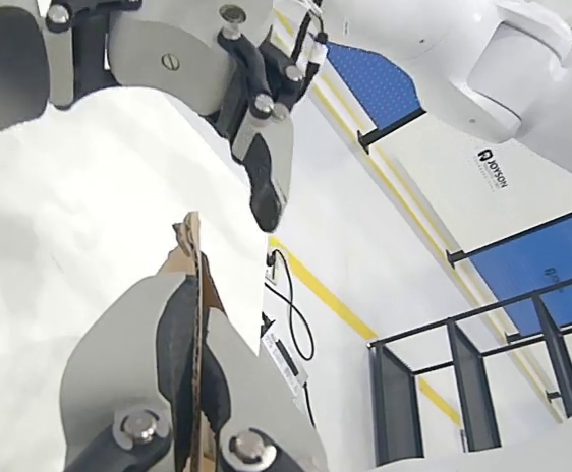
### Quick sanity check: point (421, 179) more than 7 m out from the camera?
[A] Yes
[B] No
[B]

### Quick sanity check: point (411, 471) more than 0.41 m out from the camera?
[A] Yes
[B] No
[A]

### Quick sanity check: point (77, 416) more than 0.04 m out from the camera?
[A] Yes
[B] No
[A]

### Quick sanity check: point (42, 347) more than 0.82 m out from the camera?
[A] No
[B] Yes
[A]

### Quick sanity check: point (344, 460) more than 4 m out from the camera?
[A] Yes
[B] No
[B]

